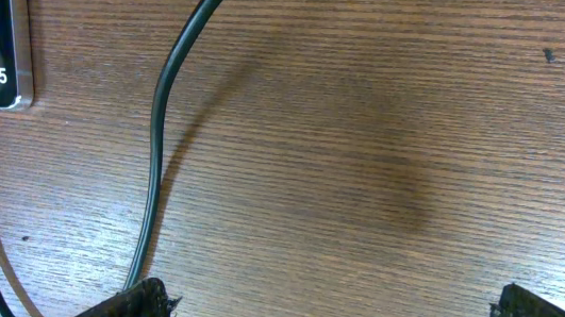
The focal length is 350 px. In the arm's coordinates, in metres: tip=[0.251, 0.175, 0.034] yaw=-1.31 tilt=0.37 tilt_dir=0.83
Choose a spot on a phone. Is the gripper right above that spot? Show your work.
Phone: pixel (15, 28)
Going straight down, the gripper lands at: (358, 246)
Error right in the image ≈ -0.158 m
Error up in the image ≈ 0.092 m
Image right, in the arm's axes = (cos(yaw), sin(yaw)) = (cos(-1.31), sin(-1.31)) = (0.258, -0.966)
Image up, in the arm's axes = (-sin(yaw), cos(yaw)) = (0.966, 0.258)
Move = error right × image right + error up × image up = -0.158 × (0.258, -0.966) + 0.092 × (0.966, 0.258) = (0.048, 0.176) m
Goal = tip + move = (0.251, 0.175) + (0.048, 0.176) = (0.299, 0.351) m
Distance to move = √(0.048² + 0.176²) = 0.182 m
Lined up (within 0.02 m)? 0.182 ≥ 0.02, so no
